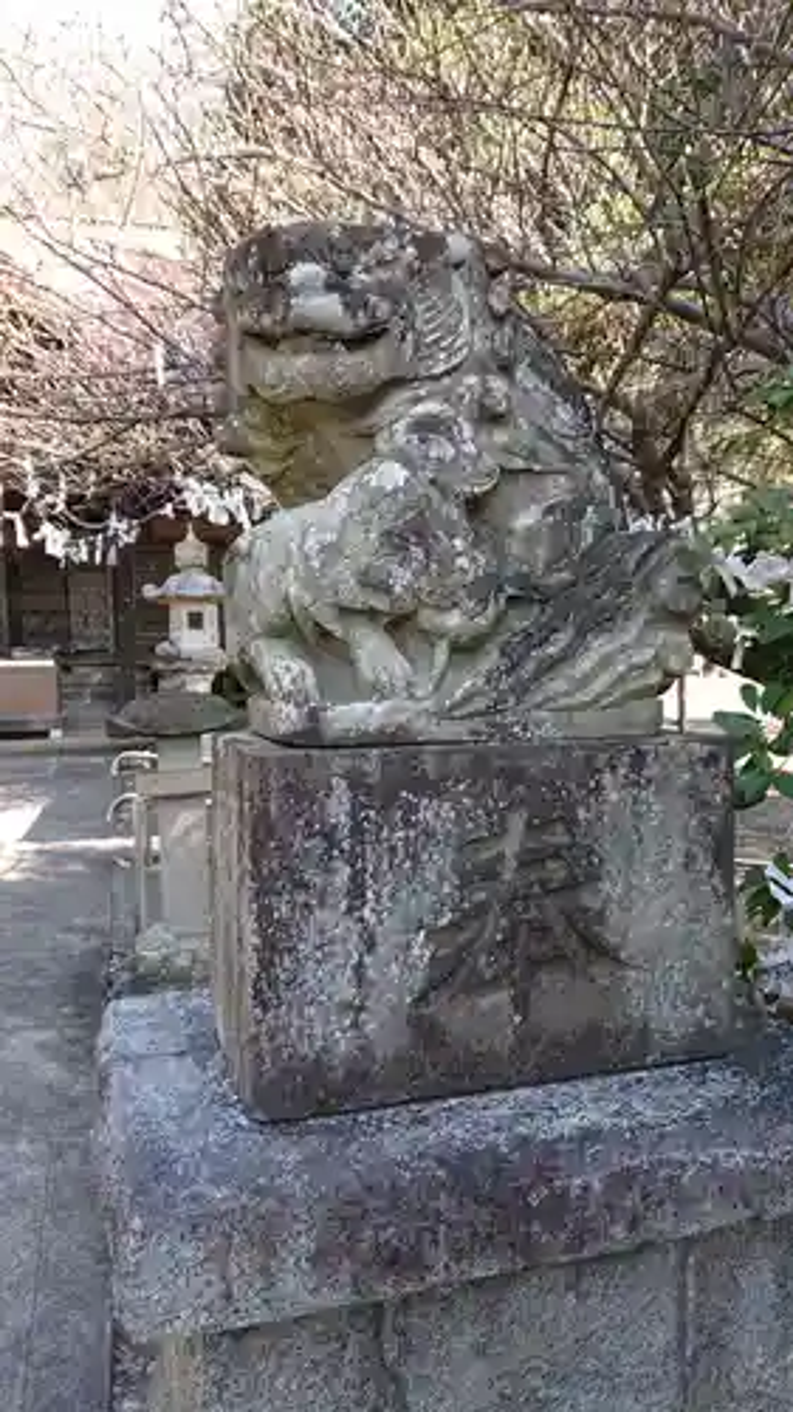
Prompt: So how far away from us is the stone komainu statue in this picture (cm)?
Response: 245 cm.

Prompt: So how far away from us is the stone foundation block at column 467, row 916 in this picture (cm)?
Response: 246 cm.

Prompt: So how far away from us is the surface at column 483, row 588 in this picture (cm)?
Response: 249 cm.

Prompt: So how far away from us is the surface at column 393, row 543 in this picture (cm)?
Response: 242 cm.

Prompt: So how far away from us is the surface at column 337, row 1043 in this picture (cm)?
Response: 240 cm.

